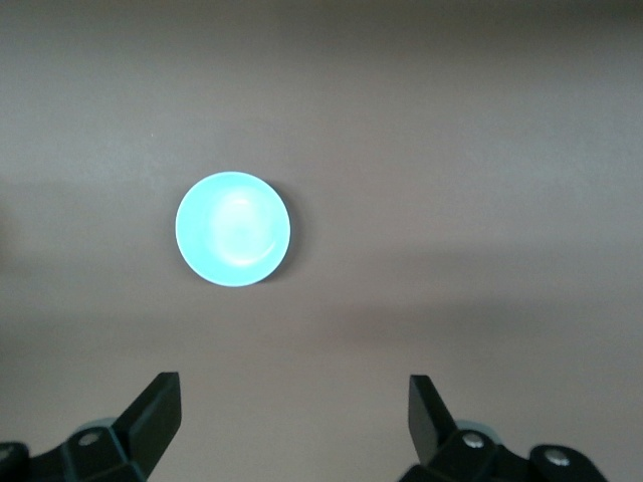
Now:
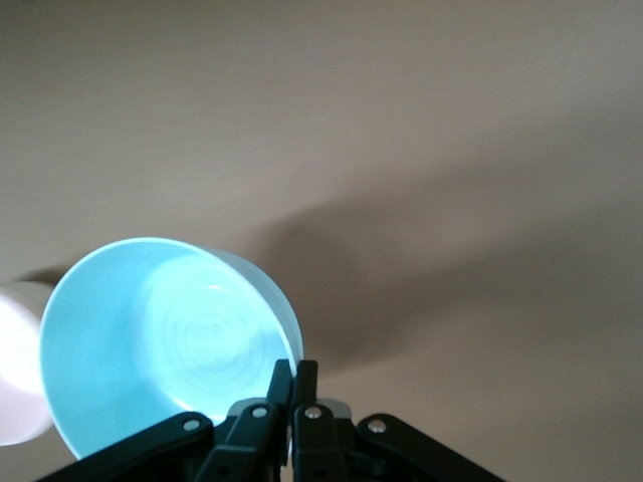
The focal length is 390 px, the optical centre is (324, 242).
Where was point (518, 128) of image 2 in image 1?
[261, 174]
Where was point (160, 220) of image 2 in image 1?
[40, 164]
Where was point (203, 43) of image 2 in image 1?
[99, 71]
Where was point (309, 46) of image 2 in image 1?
[160, 94]
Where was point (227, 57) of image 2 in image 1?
[111, 83]
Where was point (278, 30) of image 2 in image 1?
[145, 79]
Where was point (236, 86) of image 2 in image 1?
[112, 101]
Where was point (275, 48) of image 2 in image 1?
[141, 88]
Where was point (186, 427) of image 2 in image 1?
on the gripper
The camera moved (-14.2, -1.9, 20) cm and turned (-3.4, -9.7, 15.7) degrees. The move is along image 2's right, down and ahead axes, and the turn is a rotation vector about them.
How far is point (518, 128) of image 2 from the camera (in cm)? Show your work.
Same point in image 1: (261, 174)
Lens distortion: small
With the camera's turn undone = (261, 174) rotated by (3.4, 9.7, -15.7) degrees = (307, 162)
Disparity in x = 307 − 518 = -211 px
Pixels from centre = 307 − 324 = -17 px
Depth = (focal length × move right − pixels from centre × move ahead) / disparity = (390 × (-14.2) − (-17) × 20) / (-211) = (-5538 − (-340)) / (-211) = -5198 / (-211) = 24.6 cm
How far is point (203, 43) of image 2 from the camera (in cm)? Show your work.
Same point in image 1: (99, 71)
Lens distortion: small
With the camera's turn undone = (99, 71) rotated by (3.4, 9.7, -15.7) degrees = (138, 114)
Disparity in y = 114 − 43 = 71 px
Pixels from centre = 114 − 242 = -128 px
Depth = (focal length × move down − pixels from centre × move ahead) / disparity = (390 × (-1.9) − (-128) × 20) / 71 = (-741 − (-2560)) / 71 = 1819 / 71 = 25.6 cm
